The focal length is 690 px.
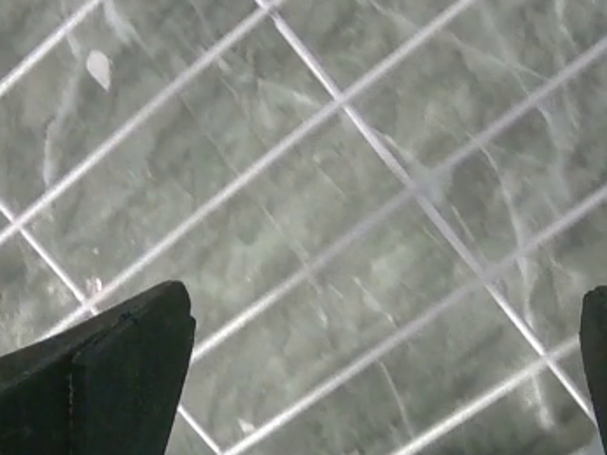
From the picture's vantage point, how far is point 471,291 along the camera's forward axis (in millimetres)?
206

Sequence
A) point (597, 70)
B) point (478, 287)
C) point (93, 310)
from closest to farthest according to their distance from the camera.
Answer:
point (597, 70)
point (478, 287)
point (93, 310)

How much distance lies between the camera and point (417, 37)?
0.19 metres

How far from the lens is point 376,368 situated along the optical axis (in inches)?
8.59

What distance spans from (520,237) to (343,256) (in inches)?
2.13

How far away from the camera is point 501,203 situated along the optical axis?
0.20m

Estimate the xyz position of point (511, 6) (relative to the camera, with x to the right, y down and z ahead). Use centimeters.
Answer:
(5.8, -6.2, 18.5)

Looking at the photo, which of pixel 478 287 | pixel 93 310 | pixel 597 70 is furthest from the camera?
pixel 93 310

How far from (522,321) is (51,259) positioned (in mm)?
152

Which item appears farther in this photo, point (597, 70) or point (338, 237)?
point (338, 237)

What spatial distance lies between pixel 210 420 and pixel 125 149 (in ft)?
0.30

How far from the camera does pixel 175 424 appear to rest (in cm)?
24.0

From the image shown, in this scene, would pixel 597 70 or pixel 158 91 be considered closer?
pixel 597 70

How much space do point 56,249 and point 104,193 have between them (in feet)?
0.09

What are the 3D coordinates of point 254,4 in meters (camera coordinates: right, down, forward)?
(-0.014, -0.065, 0.203)

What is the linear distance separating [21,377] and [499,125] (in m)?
0.14

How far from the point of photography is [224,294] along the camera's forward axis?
0.23 m

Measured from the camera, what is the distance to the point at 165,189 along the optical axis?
0.22 m

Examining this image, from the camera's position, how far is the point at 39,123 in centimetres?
22.8

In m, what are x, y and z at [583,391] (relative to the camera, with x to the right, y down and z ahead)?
(0.087, 0.051, 0.204)

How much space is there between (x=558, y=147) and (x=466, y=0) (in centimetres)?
4.9

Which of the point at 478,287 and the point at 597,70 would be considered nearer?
the point at 597,70

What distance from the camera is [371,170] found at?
205 millimetres
